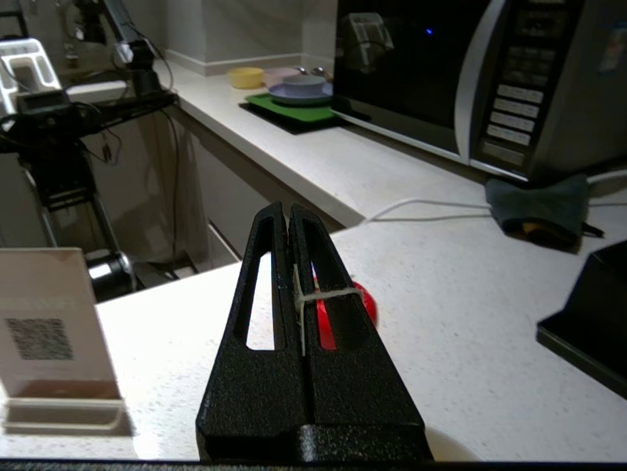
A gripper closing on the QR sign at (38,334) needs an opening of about 4.4 centimetres.
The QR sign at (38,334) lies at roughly 32.1 centimetres from the camera.
